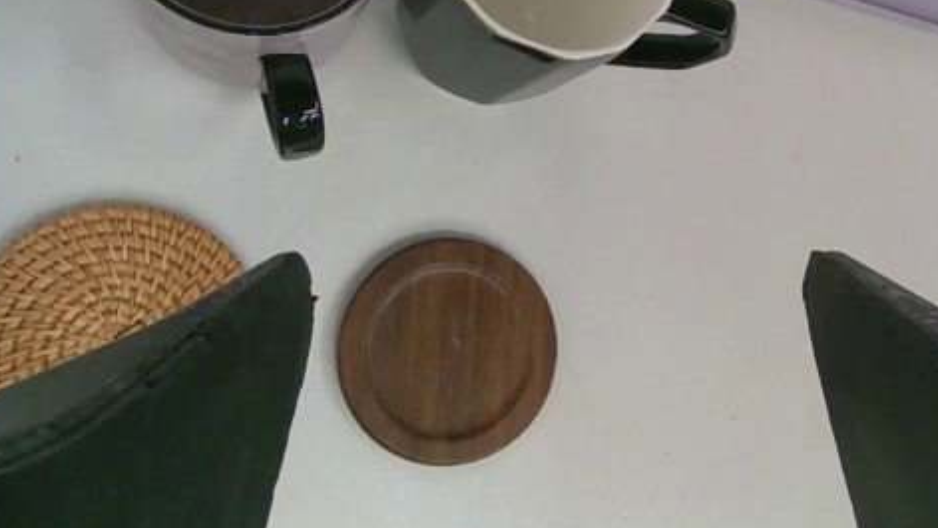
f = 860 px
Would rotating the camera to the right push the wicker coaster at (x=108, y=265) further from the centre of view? yes
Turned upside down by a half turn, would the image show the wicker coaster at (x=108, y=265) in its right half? yes
